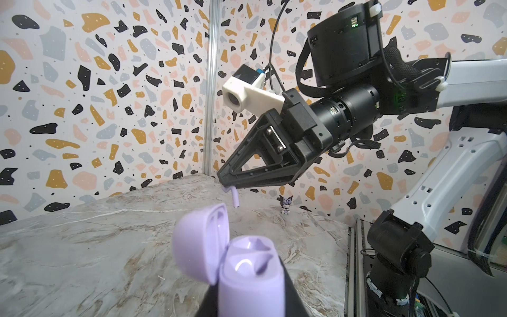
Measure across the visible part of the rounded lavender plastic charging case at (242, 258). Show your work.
True span ~ 3.0 cm
Edge pixels: (211, 284), (267, 238)
Span in pixels = sqrt((267 - 211)**2 + (284 - 238)**2) = 72 px
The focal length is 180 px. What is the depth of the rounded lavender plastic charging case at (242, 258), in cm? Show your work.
Depth = focal length * true span / span in pixels = 180 * 3.0 / 72 = 7.5 cm
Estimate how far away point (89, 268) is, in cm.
33.5
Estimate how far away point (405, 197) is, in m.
0.336
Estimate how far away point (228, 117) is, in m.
0.887
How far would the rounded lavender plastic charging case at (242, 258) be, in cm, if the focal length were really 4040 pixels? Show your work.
Depth = focal length * true span / span in pixels = 4040 * 3.0 / 72 = 168.3 cm
